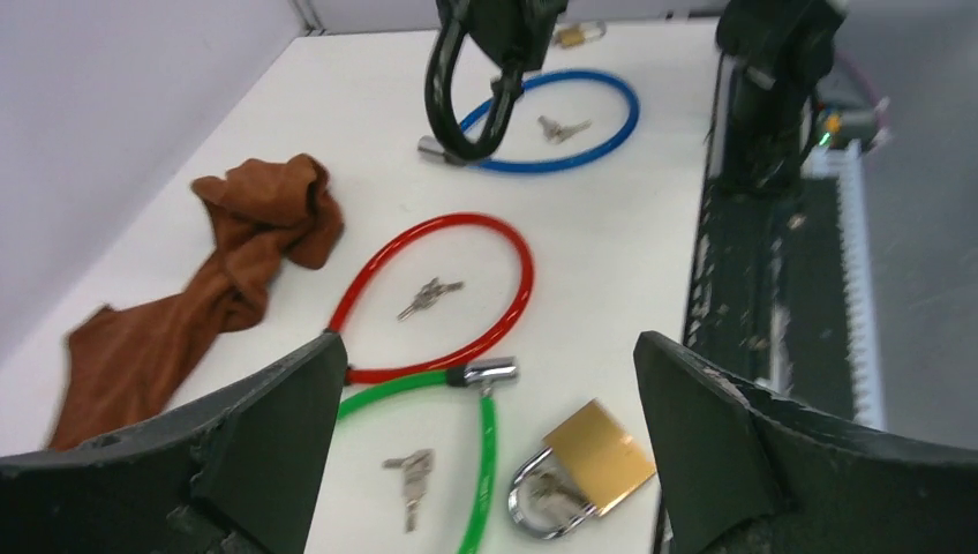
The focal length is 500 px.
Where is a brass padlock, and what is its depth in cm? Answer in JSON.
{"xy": [606, 466], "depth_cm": 34.3}
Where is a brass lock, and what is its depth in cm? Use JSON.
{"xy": [579, 34], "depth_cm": 67.4}
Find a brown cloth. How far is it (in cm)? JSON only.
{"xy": [137, 346], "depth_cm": 50.7}
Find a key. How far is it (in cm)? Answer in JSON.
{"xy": [415, 464], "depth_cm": 38.5}
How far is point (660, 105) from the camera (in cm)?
56.8
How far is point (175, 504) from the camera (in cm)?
6.9
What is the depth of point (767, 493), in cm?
7.7
